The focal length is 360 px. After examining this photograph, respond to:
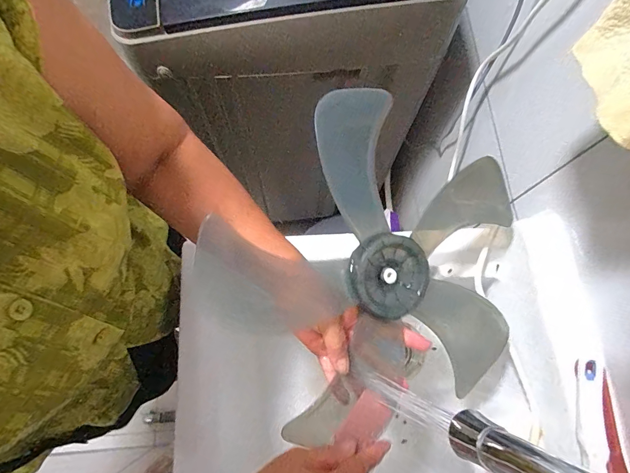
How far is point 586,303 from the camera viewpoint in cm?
42.6

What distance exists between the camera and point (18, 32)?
0.201 meters

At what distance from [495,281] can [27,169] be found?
55.1 cm

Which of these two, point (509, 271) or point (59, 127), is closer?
point (59, 127)

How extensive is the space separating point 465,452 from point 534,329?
0.993 feet

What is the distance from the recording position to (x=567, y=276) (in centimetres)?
44.7

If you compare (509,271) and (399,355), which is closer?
(399,355)

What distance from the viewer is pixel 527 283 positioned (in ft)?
1.501

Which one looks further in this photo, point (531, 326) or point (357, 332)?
point (531, 326)

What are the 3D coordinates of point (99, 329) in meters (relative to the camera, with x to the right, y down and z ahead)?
(-0.172, 0.074, 0.286)

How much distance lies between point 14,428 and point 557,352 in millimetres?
514

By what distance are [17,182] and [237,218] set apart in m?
0.190

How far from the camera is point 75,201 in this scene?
0.244 m

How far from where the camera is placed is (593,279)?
0.425m

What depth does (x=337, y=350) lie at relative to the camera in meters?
0.368

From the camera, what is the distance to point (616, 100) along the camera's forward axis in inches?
9.74

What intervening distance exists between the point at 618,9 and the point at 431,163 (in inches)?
22.62

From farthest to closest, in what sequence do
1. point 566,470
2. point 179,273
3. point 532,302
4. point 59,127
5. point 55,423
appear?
1. point 179,273
2. point 532,302
3. point 55,423
4. point 59,127
5. point 566,470

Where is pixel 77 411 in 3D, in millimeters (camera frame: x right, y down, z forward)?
(-258, 190, 390)

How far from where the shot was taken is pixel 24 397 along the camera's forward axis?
23.3 cm

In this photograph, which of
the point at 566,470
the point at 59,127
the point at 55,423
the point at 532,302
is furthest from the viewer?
the point at 532,302

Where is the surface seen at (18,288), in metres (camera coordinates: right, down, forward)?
(-0.181, 0.032, 0.219)

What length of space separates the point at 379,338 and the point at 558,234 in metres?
0.279
